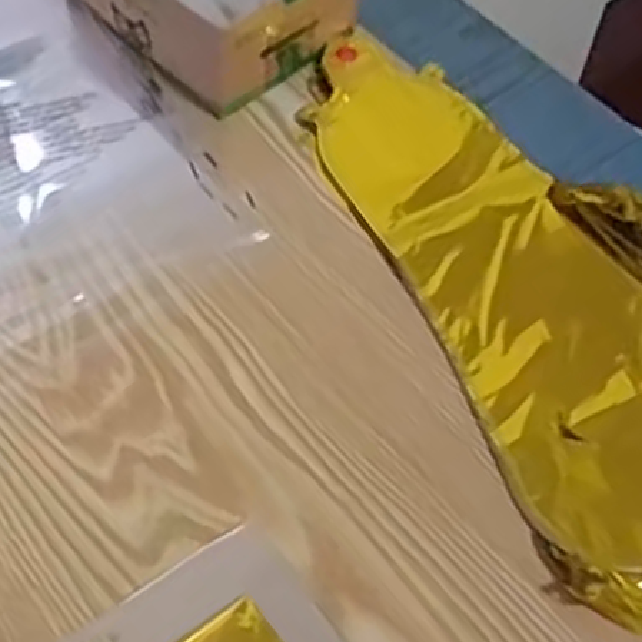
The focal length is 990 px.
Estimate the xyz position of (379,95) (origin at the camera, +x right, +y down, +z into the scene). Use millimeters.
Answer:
(39, -152, 675)

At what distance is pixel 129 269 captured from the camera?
0.586m

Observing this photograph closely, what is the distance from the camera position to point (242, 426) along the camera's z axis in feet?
1.719

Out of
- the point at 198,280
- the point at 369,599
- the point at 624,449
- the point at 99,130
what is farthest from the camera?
the point at 99,130

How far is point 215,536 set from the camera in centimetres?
48.6

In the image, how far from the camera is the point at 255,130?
0.657 m

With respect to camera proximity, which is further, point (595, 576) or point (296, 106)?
point (296, 106)

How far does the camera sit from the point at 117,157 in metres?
0.635

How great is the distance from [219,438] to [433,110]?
27.7cm

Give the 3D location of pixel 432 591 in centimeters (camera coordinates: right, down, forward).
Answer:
(5.5, 13.2, 47.9)

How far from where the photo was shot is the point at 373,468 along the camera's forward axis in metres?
0.516

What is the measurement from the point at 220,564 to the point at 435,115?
13.18 inches

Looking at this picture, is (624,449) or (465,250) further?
(465,250)

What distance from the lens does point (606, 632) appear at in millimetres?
469

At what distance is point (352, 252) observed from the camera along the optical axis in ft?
1.963

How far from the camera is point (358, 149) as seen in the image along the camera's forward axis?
2.128 ft

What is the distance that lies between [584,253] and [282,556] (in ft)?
0.900

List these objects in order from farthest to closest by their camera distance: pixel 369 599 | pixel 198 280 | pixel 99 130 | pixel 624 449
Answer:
pixel 99 130
pixel 198 280
pixel 624 449
pixel 369 599

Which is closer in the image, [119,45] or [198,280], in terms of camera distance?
[198,280]

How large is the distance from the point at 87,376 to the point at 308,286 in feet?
0.454

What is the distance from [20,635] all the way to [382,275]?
284 millimetres

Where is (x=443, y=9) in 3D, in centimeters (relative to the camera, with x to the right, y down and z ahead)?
(9.5, -24.1, 78.4)

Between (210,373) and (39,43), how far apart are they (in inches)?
11.57
